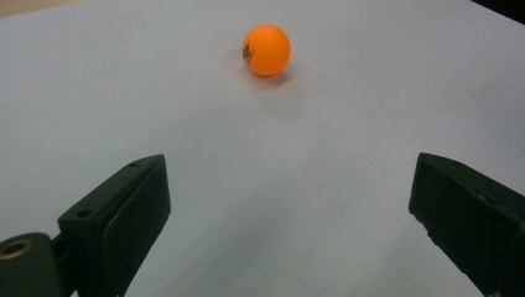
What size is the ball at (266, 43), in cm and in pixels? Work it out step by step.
Real size: about 4.0 cm
Opposite edges: (266, 24), (266, 77)
Apparent size = 77 - 24 = 53 px
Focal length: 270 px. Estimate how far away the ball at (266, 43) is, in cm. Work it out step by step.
Distance from the camera = focal length * real size / apparent size = 270 * 4.0 / 53 = 20.4 cm
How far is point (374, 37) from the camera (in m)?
0.288
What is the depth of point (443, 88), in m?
0.250
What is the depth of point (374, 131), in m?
0.209
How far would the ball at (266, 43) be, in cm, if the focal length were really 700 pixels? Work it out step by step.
Distance from the camera = focal length * real size / apparent size = 700 * 4.0 / 53 = 52.8 cm
